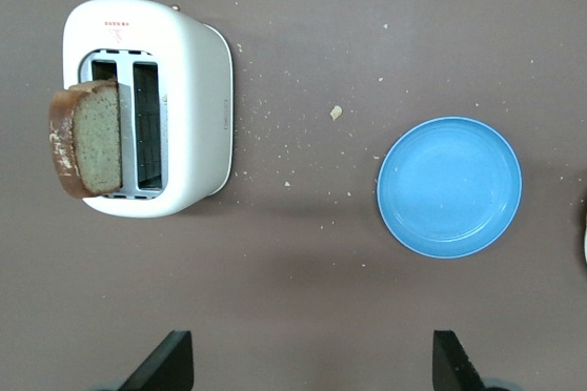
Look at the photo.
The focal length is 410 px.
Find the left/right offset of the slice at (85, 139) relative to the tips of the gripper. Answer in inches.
left by 8.4 in
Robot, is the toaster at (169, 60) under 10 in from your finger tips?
no
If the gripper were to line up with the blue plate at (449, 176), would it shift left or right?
right
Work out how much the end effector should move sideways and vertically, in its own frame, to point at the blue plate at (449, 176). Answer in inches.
right by 6.4 in; up by 1.5 in
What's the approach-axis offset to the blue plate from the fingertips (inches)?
roughly 16.3 in
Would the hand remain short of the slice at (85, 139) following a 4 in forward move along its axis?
yes
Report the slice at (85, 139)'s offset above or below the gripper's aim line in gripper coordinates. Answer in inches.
up by 3.4 in
